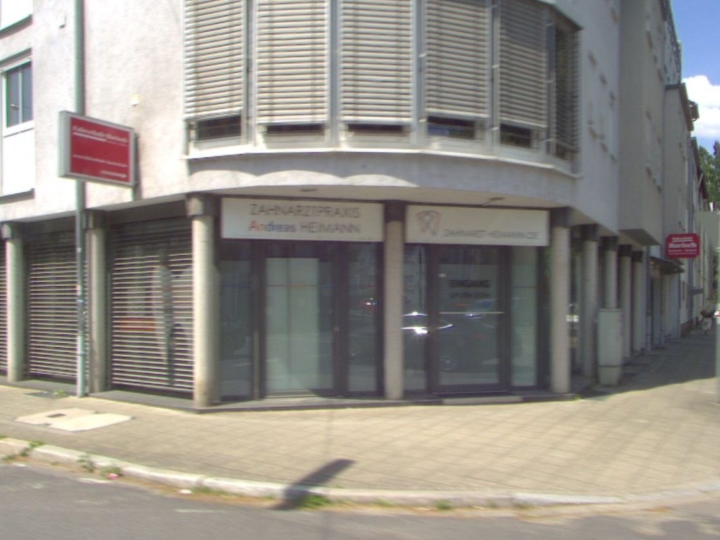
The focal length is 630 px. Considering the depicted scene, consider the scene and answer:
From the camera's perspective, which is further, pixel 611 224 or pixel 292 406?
pixel 611 224

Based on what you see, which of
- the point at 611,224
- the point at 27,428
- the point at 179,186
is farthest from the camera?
the point at 611,224

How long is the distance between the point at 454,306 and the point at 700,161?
42.3m

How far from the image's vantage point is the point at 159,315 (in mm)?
9400

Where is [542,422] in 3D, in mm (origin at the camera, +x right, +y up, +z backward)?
(2290, -1832, -7804)

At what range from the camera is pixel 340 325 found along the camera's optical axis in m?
9.07

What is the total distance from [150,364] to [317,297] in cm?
269

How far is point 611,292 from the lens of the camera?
13.5 metres

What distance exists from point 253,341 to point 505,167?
4.11 m

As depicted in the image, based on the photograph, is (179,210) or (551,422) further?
(179,210)

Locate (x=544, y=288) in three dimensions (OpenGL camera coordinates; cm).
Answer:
(285, -27, -973)

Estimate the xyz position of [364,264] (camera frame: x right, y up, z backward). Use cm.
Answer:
(8, 8, -1041)

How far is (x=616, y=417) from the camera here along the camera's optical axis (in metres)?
8.27

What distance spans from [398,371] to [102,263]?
15.8 ft

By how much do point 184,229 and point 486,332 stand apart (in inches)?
188

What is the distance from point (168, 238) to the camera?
9283mm

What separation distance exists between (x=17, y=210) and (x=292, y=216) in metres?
5.45

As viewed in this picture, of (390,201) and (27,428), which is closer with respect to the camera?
(27,428)

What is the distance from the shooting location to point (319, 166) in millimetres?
7896

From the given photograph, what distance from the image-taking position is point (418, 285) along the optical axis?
9.38 metres

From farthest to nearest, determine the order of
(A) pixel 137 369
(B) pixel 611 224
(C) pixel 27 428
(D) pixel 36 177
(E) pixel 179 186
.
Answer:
(B) pixel 611 224
(D) pixel 36 177
(A) pixel 137 369
(E) pixel 179 186
(C) pixel 27 428

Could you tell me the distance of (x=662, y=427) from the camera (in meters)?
7.91

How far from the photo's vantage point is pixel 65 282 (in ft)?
35.2
